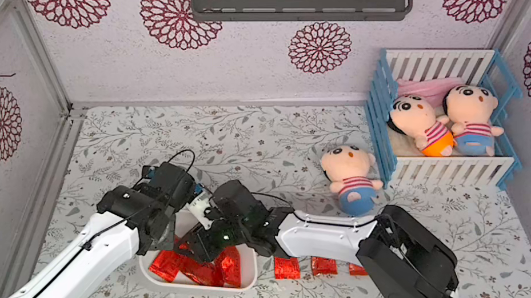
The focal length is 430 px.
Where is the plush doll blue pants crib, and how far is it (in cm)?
(472, 108), 101.7 cm
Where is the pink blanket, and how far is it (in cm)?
(436, 91), 112.2 cm
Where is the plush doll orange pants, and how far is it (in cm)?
(414, 115), 102.8 cm
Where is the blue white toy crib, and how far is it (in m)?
(436, 118), 1.047 m
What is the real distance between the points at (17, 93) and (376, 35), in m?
0.93
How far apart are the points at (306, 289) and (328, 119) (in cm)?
50.3
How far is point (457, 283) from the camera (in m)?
0.57
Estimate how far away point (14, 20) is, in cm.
102.6
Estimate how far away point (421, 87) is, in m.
1.13
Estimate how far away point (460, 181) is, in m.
1.05
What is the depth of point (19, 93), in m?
1.05
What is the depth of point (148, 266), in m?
0.84
